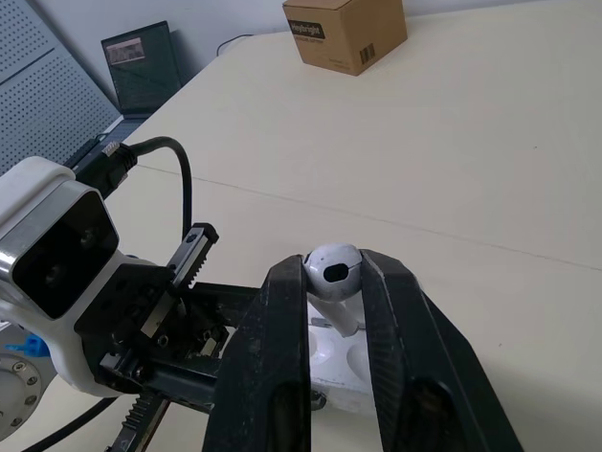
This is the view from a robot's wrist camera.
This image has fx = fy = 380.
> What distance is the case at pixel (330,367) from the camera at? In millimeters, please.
111 millimeters
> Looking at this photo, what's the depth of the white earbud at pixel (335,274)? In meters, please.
0.094 meters
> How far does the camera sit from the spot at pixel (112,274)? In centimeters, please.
15.1 centimeters
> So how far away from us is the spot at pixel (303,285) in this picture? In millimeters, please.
79 millimeters
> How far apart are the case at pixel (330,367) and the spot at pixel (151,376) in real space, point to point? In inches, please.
2.8 inches
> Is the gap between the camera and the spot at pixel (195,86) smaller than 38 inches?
Yes
